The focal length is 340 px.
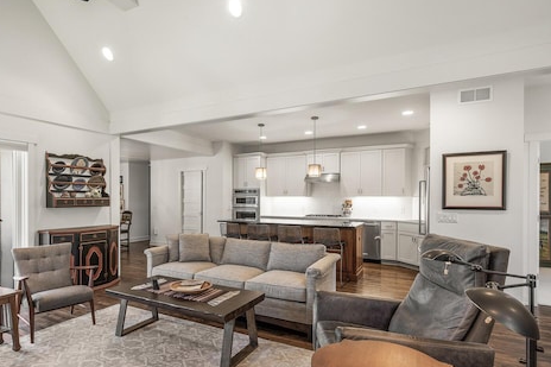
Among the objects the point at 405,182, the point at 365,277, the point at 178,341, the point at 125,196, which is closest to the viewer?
the point at 178,341

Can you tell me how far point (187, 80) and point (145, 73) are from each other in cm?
63

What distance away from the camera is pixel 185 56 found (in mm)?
4289

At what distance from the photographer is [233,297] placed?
9.72 ft

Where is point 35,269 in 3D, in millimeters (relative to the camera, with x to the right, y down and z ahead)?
(-2600, 921, 3345)

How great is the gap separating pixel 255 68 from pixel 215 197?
4854 mm

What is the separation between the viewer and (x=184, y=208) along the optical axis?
8885 mm

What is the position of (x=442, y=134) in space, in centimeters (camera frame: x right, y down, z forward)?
(204, -59, 451)

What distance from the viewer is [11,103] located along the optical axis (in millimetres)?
4085

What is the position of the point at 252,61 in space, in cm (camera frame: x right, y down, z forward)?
(-30, -145, 411)

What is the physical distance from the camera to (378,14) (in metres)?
3.38

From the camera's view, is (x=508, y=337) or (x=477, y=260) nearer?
(x=477, y=260)

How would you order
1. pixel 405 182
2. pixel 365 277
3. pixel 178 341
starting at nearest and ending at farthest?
pixel 178 341 < pixel 365 277 < pixel 405 182

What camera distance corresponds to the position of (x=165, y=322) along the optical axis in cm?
352

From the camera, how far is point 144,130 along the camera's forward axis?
5.33 metres

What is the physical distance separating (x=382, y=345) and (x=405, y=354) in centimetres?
12

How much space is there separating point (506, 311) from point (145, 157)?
30.3 feet

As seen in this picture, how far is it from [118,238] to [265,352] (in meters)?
3.54

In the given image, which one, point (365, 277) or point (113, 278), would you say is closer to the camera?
point (113, 278)

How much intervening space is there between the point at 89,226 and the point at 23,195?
1.06 m

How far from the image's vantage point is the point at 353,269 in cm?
573

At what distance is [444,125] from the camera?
450 centimetres

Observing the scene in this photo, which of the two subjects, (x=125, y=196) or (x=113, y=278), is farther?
(x=125, y=196)
